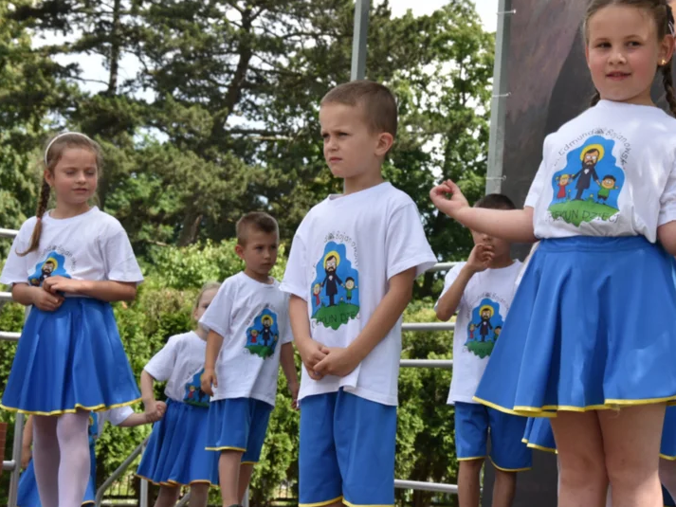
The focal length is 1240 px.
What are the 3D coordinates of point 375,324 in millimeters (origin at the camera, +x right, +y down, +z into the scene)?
(102, 192, 3335)

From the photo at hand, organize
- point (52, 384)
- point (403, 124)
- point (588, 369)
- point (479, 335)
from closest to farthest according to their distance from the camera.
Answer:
point (588, 369) → point (52, 384) → point (479, 335) → point (403, 124)

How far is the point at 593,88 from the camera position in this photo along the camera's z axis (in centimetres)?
591

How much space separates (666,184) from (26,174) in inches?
1117

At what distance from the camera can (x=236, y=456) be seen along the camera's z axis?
19.4ft

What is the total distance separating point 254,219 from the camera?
19.6 feet

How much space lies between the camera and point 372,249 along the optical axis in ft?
11.2

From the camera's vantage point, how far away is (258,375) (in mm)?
5957

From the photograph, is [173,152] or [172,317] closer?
[172,317]

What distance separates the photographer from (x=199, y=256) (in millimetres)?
27866

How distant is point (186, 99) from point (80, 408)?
85.3ft

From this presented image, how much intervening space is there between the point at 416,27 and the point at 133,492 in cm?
1513

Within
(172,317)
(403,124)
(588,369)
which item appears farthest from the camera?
(403,124)

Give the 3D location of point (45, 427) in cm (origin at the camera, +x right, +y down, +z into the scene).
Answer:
(-106, 64, 455)

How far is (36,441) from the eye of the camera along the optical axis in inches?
180

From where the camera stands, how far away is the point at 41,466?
4553 millimetres

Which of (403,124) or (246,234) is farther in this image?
(403,124)

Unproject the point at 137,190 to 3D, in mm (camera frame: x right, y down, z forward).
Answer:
(-4737, -1473, 29541)

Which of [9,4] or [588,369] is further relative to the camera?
[9,4]

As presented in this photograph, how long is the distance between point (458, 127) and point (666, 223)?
85.9 ft

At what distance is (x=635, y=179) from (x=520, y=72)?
3.73 metres

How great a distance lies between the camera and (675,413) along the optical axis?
345cm

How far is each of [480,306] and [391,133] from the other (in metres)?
1.95
